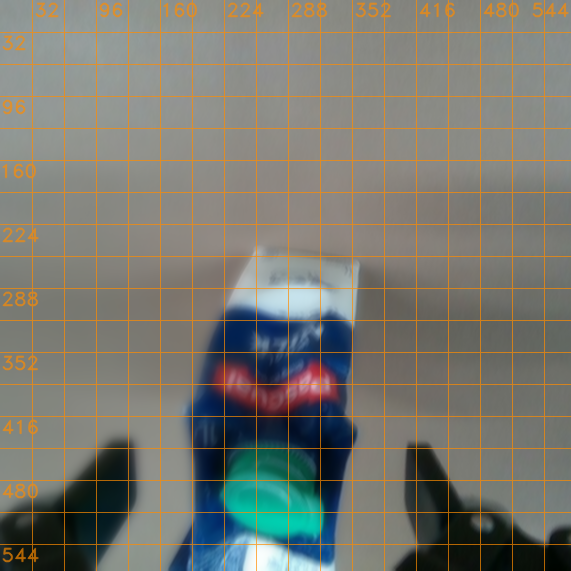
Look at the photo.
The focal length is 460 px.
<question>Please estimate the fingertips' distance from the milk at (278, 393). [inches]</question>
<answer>0.9</answer>
